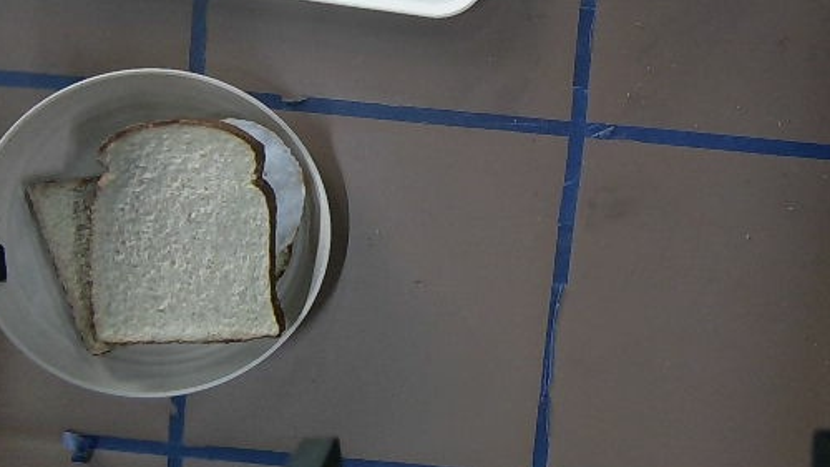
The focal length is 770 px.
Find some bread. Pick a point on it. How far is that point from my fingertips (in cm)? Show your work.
Where the fingertips would meet: at (572, 453), depth ≈ 16.0 cm
Bread: at (185, 205), depth ≈ 46.7 cm
Ahead = object depth − fingertip depth = 46.7 − 16.0 = 30.7 cm
Right of the fingertips ≈ -21.1 cm
Down from the fingertips ≈ -4.0 cm
Distance = √(ahead² + right² + down²) = √(30.7² + (-21.1)² + (-4.0)²) = 37.5 cm
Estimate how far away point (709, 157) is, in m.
0.488
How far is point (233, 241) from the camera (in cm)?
46.5
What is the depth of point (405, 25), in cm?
48.1
